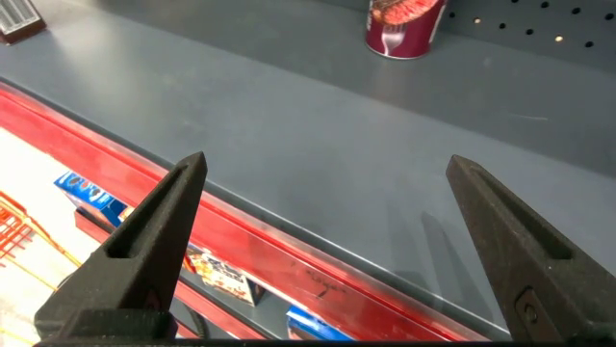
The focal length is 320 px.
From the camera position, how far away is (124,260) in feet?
0.243

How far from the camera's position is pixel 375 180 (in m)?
0.225

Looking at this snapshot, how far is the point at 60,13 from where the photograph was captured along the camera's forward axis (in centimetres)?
39.7

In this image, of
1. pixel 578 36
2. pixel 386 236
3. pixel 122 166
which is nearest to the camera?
pixel 386 236

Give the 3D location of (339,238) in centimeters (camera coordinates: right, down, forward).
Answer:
(2.1, 4.1, 19.8)

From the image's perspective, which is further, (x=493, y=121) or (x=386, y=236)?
(x=493, y=121)

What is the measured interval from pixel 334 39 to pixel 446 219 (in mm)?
237

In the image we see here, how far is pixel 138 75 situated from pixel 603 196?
0.406m

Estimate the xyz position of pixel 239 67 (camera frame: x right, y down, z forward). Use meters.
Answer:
(-0.068, -0.108, 0.318)

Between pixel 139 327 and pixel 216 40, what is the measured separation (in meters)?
0.350

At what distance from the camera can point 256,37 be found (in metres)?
0.354

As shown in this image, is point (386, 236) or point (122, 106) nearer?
point (386, 236)

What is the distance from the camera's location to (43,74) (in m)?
0.318

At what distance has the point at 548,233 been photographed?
8.2 cm

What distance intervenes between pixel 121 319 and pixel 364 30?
0.370 m

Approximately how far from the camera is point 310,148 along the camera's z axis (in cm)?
24.7

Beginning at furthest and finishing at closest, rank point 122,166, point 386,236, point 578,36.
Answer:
1. point 578,36
2. point 122,166
3. point 386,236

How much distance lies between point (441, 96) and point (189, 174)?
250 mm

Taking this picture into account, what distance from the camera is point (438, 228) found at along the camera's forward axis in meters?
0.201

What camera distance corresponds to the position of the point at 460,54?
327 millimetres

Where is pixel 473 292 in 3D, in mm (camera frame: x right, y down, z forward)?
(94, 67, 176)

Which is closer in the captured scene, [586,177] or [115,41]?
[586,177]

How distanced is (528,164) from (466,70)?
0.396 ft
